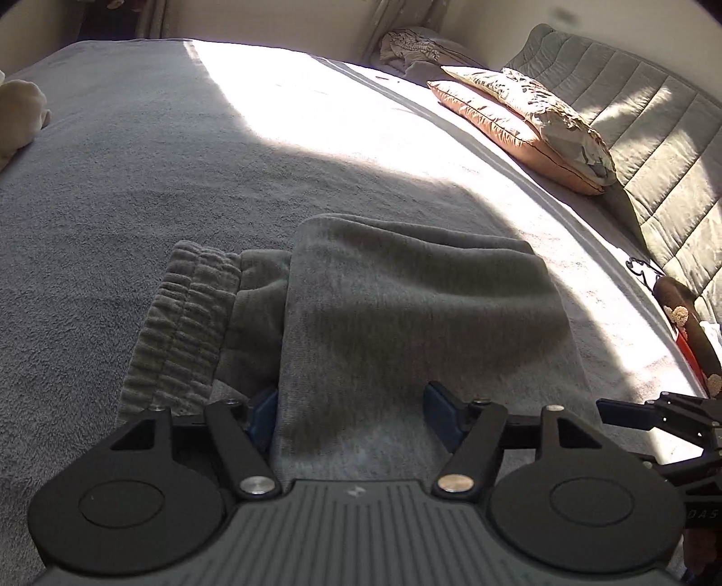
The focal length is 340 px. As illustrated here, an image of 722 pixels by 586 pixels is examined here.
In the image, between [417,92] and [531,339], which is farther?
[417,92]

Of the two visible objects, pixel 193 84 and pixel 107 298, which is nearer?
pixel 107 298

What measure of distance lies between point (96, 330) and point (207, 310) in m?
0.086

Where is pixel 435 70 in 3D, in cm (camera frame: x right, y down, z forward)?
(42.6, -124.6, 142.8)

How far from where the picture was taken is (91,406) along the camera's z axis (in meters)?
0.122

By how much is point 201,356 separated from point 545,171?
93.7 centimetres

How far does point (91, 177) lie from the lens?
0.228 meters

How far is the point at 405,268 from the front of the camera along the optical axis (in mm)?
172

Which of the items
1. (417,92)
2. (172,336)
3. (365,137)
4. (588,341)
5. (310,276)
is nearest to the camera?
(172,336)

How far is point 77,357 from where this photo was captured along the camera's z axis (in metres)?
0.134

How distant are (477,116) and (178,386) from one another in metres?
1.077

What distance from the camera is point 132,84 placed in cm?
43.5

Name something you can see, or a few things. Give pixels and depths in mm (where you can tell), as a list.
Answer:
- grey sweatpants (405,306): 151 mm
- quilted headboard (632,113)
- bed (113,189): 226 mm

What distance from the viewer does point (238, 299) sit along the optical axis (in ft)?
0.479

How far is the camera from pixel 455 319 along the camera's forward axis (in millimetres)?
160

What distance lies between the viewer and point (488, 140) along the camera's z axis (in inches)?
32.89

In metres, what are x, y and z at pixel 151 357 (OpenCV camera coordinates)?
(-0.079, 0.021, 0.112)

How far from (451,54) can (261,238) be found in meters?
1.858
